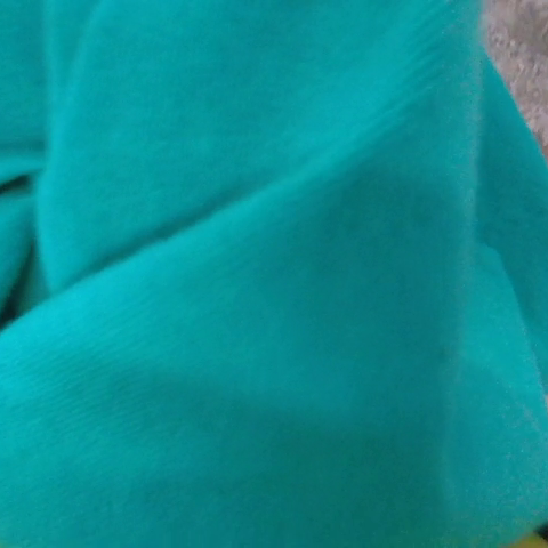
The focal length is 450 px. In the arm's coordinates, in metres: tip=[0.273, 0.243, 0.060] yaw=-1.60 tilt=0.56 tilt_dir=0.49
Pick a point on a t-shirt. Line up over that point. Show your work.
T-shirt: pixel (248, 285)
Where the gripper would land: (220, 443)
Gap right in the picture ≈ 0.011 m
Gap up in the picture ≈ 0.032 m
Picture right, in the arm's axes = (cos(yaw), sin(yaw)) = (cos(-1.60), sin(-1.60)) = (-0.029, -1.000)
Picture up, in the arm's axes = (-sin(yaw), cos(yaw)) = (1.000, -0.029)
Move = gap right × picture right + gap up × picture up = 0.011 × (-0.029, -1.000) + 0.032 × (1.000, -0.029) = (0.032, -0.012) m
Target = tip + move = (0.273, 0.243) + (0.032, -0.012) = (0.305, 0.231) m
Distance to move = √(0.032² + (-0.012)²) = 0.034 m
Lined up before moving (within 0.02 m)? 0.034 ≥ 0.02, so no
